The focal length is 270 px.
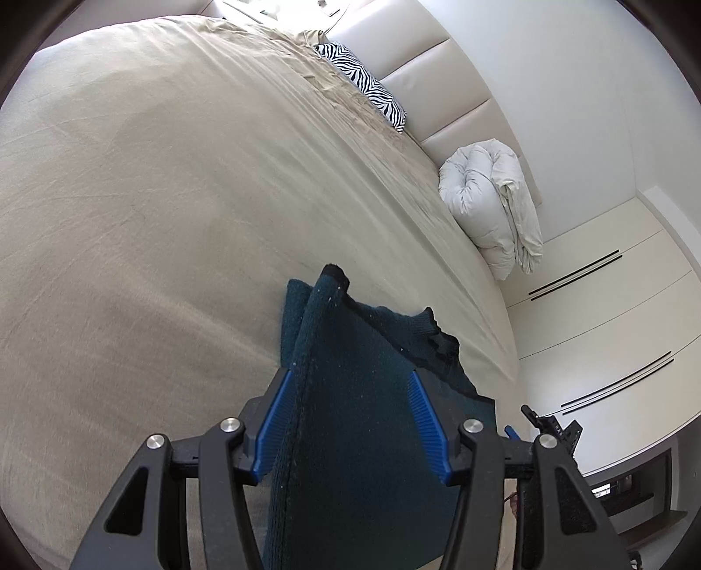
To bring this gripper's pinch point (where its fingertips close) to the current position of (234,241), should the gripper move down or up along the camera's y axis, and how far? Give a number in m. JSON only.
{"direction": "up", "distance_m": 0.077}

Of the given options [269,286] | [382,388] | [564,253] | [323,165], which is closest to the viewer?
[269,286]

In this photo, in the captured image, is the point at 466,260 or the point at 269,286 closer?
the point at 269,286

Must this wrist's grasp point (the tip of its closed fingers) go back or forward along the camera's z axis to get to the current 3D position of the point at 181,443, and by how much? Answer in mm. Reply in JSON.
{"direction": "back", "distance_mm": 65}

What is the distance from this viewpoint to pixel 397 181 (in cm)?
63.2

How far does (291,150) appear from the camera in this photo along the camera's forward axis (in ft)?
0.908

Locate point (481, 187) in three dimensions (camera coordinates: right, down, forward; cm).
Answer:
(60.5, -53.7, 106.2)

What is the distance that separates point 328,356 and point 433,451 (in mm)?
125

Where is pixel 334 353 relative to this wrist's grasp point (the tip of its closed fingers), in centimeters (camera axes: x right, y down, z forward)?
(-1.2, 0.2, 6.5)

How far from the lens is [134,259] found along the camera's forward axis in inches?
4.21

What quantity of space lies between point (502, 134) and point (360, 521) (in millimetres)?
1895

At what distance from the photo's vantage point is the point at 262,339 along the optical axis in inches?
6.37

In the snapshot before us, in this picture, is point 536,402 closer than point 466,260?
No

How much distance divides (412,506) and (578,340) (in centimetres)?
204.8

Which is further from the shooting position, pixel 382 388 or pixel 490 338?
pixel 490 338

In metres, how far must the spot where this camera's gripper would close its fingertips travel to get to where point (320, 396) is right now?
0.054

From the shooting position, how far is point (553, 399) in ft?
4.593

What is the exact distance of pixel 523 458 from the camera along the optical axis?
0.195 feet

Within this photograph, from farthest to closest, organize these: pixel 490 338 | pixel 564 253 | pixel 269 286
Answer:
1. pixel 564 253
2. pixel 490 338
3. pixel 269 286

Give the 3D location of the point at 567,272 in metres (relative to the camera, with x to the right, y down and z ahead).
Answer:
(1.836, -0.260, 1.728)

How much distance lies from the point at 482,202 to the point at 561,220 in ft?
4.959

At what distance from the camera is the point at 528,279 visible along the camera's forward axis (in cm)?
199.3

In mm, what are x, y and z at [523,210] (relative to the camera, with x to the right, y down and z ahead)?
(823, -440, 1033)

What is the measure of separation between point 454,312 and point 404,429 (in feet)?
1.190

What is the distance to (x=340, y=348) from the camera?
0.661 ft

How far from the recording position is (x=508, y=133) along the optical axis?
123.6 centimetres

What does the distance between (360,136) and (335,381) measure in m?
0.586
